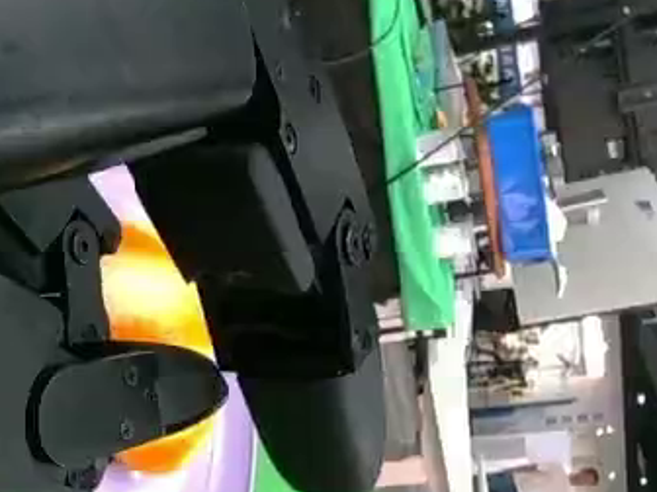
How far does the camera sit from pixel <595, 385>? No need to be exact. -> around 507 cm
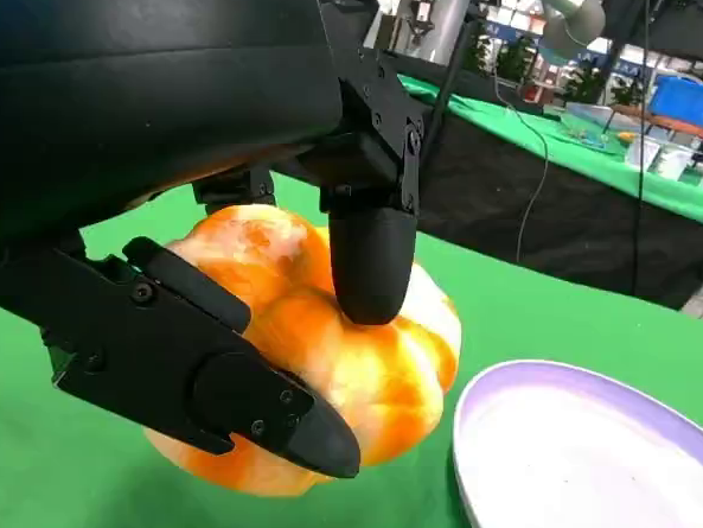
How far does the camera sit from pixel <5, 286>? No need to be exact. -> around 7 cm
